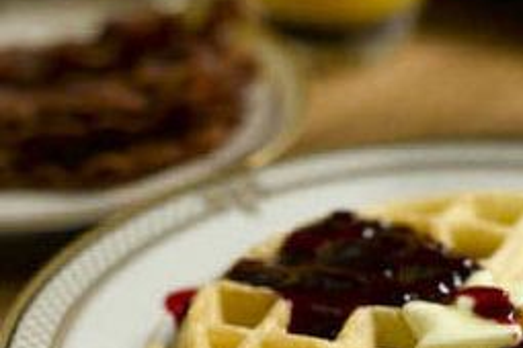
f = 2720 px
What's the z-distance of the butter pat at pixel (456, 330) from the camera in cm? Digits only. 72.3
